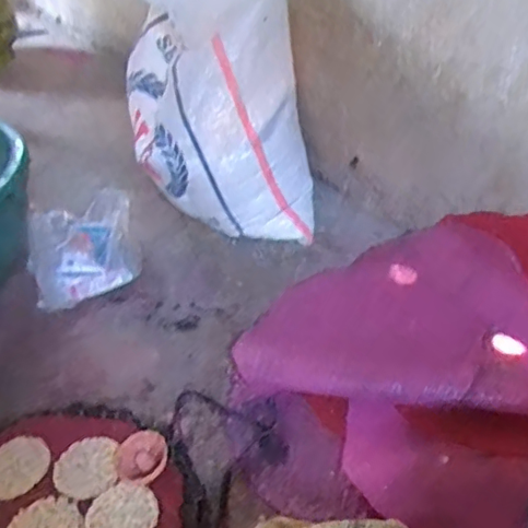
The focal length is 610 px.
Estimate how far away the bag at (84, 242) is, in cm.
102.6
